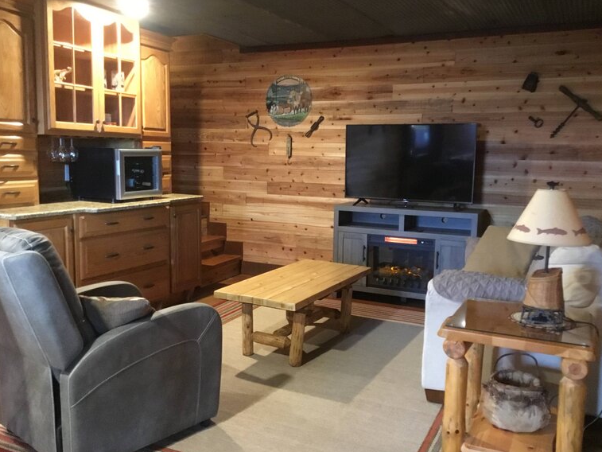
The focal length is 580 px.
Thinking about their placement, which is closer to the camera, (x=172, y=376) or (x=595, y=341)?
(x=595, y=341)

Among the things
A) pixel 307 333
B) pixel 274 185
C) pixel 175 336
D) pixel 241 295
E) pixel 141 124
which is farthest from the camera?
pixel 274 185

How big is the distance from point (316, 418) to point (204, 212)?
364 centimetres

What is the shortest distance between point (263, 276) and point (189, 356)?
4.57 feet

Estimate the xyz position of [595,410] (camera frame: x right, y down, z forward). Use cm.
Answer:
(139, 87, 272)

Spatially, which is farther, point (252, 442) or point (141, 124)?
point (141, 124)

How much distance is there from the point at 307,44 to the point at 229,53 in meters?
0.89

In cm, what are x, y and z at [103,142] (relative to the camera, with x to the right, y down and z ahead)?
(-171, -73, 501)

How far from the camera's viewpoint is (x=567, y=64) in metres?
4.63

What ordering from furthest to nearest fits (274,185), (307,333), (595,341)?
(274,185) > (307,333) > (595,341)

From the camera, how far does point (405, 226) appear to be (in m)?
4.99

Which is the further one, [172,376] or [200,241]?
[200,241]

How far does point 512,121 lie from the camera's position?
4868 millimetres

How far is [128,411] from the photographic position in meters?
2.41

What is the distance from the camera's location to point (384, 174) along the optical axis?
517cm

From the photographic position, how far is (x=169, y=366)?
2.53 m

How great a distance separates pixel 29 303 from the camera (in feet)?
6.99

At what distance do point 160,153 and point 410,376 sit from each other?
2.72 metres

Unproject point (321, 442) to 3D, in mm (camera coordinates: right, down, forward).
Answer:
(95, 997, 2660)

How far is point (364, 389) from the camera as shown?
128 inches

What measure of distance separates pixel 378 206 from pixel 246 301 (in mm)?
2162

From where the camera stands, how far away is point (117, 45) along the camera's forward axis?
458 centimetres

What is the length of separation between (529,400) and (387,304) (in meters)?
2.84
